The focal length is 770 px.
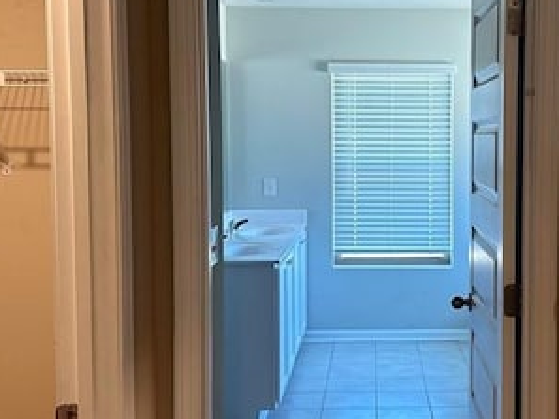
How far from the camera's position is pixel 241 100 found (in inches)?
227

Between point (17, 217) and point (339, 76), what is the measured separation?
3.38 meters

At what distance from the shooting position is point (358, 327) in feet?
19.3

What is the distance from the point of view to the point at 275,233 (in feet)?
16.7

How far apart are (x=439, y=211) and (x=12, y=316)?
12.1ft

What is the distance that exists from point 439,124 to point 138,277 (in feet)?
13.9

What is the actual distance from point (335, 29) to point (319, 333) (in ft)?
7.52

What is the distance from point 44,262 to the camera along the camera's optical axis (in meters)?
2.73

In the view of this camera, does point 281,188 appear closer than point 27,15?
No

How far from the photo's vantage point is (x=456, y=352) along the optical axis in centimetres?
543

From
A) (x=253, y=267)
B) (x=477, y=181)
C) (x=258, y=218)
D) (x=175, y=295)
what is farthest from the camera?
(x=258, y=218)

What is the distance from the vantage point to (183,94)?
1880mm

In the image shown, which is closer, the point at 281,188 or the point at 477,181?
the point at 477,181

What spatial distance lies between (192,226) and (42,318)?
1078 millimetres

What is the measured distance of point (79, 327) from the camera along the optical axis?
5.50ft

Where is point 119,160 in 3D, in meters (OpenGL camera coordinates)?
(-0.32, 0.10, -1.66)

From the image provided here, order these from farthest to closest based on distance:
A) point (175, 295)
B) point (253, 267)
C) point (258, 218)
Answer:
point (258, 218) > point (253, 267) > point (175, 295)

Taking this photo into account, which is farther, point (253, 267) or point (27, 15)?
point (253, 267)

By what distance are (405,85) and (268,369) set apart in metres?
2.52

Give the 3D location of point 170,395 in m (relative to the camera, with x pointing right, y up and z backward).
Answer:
(-0.26, -0.46, -1.98)

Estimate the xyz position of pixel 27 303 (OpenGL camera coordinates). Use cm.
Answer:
(-83, -31, -276)

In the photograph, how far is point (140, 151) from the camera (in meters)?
1.81

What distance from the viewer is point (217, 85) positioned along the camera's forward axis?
105 inches
